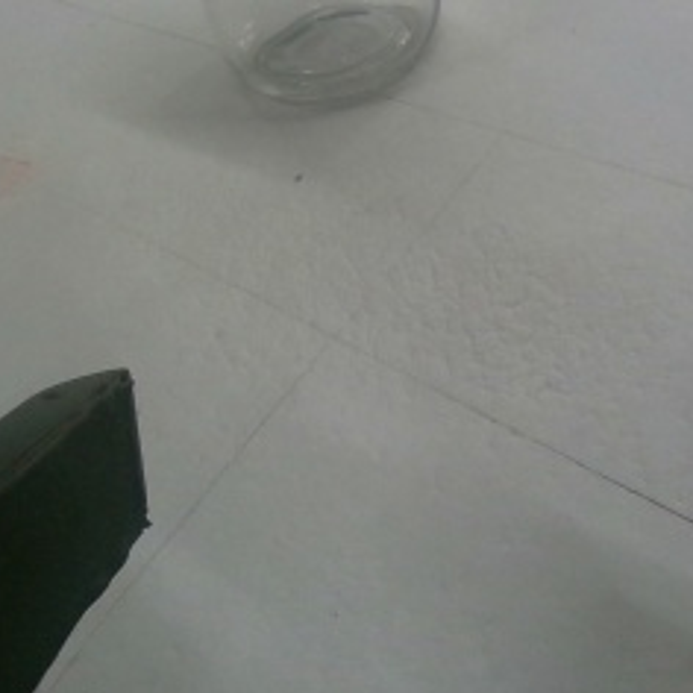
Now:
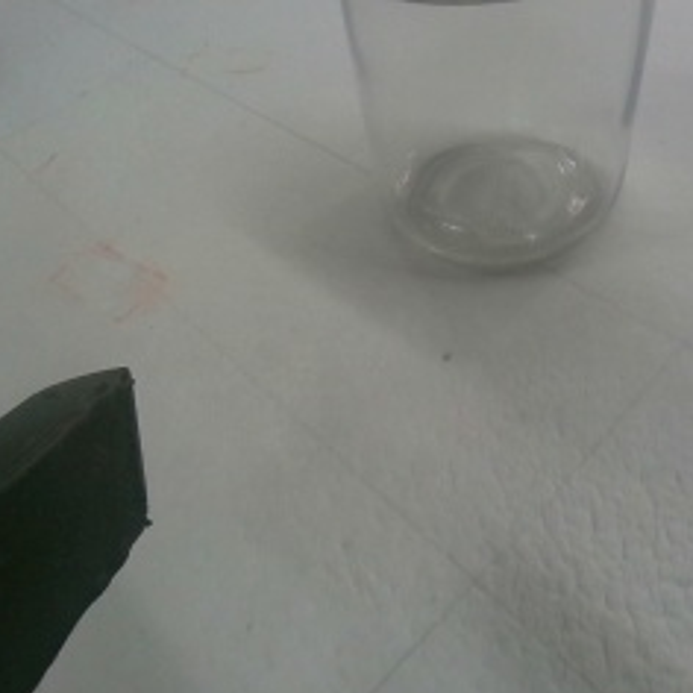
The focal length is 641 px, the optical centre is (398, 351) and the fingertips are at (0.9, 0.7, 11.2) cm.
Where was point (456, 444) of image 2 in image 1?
[311, 241]
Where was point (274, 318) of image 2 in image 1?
[137, 176]
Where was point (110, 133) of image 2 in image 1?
out of view
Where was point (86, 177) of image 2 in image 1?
out of view
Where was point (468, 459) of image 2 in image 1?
[322, 250]
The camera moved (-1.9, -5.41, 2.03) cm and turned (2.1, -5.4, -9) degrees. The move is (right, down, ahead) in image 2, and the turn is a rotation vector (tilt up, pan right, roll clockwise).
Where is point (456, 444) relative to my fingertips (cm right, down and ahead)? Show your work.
Same point in image 1: (311, 241)
Lens distortion: small
Without the rotation = (311, 241) rotated by (-2.1, 5.4, 9) degrees = (388, 258)
Shift in y = 258 − 444 = -186 px
Pixels from centre = 258 − 351 = -93 px
Depth = (focal length × move down − pixels from centre × move ahead) ÷ shift = (641 × (-5.41) − (-93) × 2.03) ÷ (-186) = (-3467.81 − (-188.79)) ÷ (-186) = -3279.02 ÷ (-186) = 17.6 cm
Right of the camera = (x − centre x) × depth ÷ focal length = (456 − 398) × 17.6 ÷ 641 = 1.6 cm
Down from the camera = (y − centre y) × depth ÷ focal length = (444 − 351) × 17.6 ÷ 641 = 2.6 cm
From the fingertips = (right, down, depth) − fingertips = (1.6, 2.6, 17.6) − (0.9, 0.7, 11.2) = (0.7, 1.9, 6.4) cm
Between the fingers? no
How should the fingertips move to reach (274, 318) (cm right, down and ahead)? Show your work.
Same point in image 1: (137, 176)
Lens distortion: small
Without the rotation = (137, 176) rotated by (-2.1, 5.4, 9) degrees = (234, 174)
Shift in y = 174 − 318 = -144 px
Pixels from centre = 174 − 351 = -177 px
Depth = (focal length × move down − pixels from centre × move ahead) ÷ shift = (641 × (-5.41) − (-177) × 2.03) ÷ (-144) = (-3467.81 − (-359.31)) ÷ (-144) = -3108.5 ÷ (-144) = 21.6 cm
Right of the camera = (x − centre x) × depth ÷ focal length = (274 − 398) × 21.6 ÷ 641 = -4.2 cm
Down from the camera = (y − centre y) × depth ÷ focal length = (318 − 351) × 21.6 ÷ 641 = -1.1 cm
From the fingertips = (right, down, depth) − fingertips = (-4.2, -1.1, 21.6) − (0.9, 0.7, 11.2) = (-5.1, -1.8, 10.4) cm
Between the fingers? no
